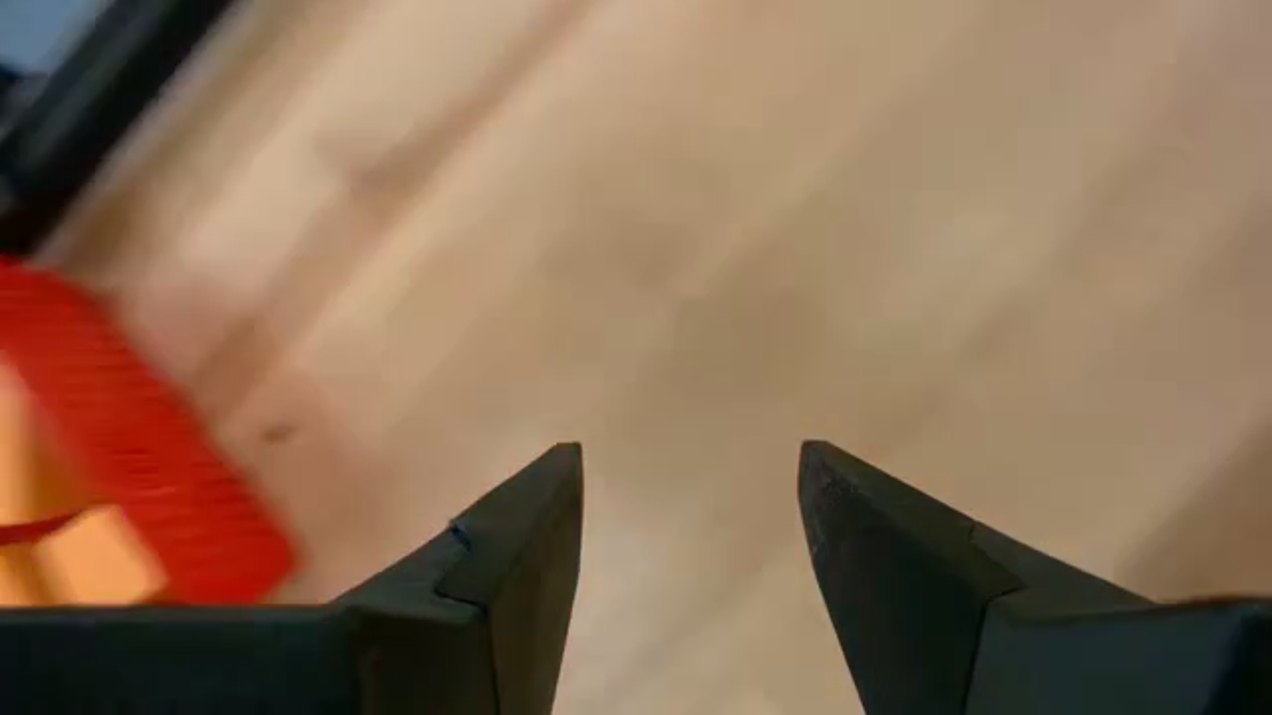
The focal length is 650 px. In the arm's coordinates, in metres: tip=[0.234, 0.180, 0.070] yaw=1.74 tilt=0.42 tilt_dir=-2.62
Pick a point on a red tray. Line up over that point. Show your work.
Red tray: at (152, 467)
Going straight down, the gripper lands at: (719, 441)
Error right in the image ~ -0.167 m
Error up in the image ~ -0.008 m
Image right, in the arm's axes = (cos(yaw), sin(yaw)) = (cos(1.74), sin(1.74)) = (-0.168, 0.986)
Image up, in the arm's axes = (-sin(yaw), cos(yaw)) = (-0.986, -0.168)
Move = error right * image right + error up * image up = -0.167 * (-0.168, 0.986) + (-0.008) * (-0.986, -0.168) = (0.036, -0.163) m
New position = tip + move = (0.234, 0.180) + (0.036, -0.163) = (0.270, 0.017) m
Length of the move = sqrt(0.036**2 + (-0.163)**2) = 0.167 m
Lined up before moving (within 0.02 m)? 0.167 >= 0.02, so no
